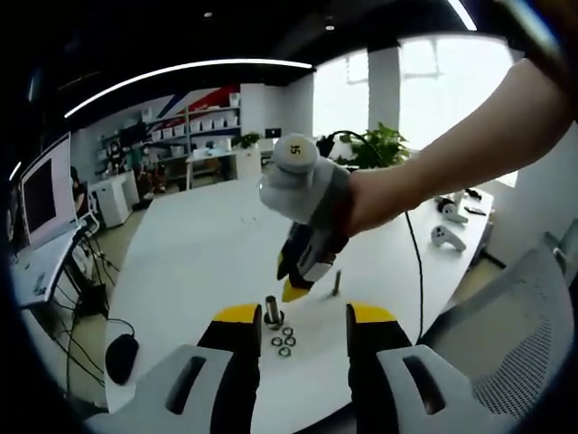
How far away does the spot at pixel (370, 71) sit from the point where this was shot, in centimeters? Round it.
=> approx. 227 cm
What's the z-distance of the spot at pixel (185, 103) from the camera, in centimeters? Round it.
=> approx. 379 cm
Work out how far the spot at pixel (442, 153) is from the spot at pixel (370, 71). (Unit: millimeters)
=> approx. 3334 mm
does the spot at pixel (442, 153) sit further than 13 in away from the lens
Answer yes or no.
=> no
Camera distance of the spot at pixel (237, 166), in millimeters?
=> approx. 2827 mm
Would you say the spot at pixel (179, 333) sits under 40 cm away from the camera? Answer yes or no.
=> yes
